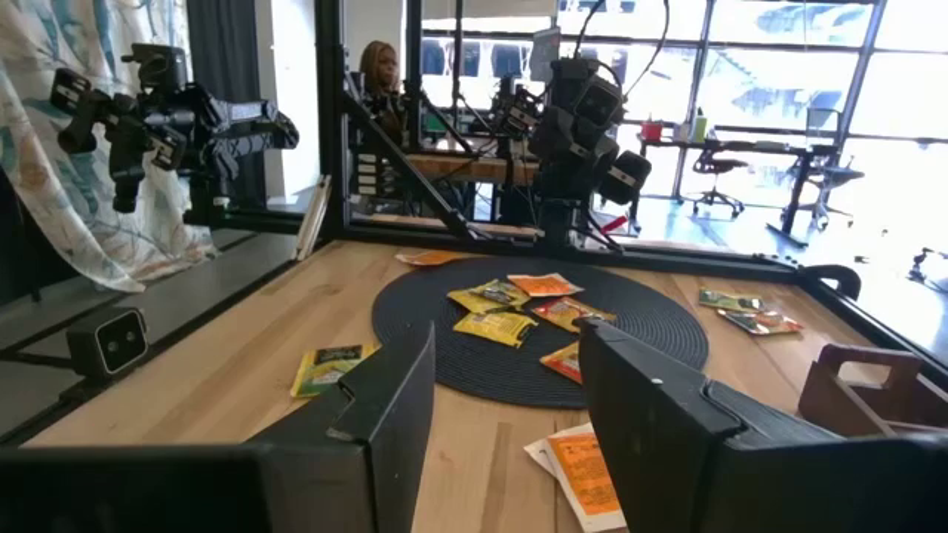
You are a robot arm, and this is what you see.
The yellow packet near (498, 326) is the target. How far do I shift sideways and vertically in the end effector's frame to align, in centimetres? 1.8 centimetres right, then 19.3 centimetres down
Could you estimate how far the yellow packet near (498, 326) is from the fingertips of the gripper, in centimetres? 41.8 centimetres
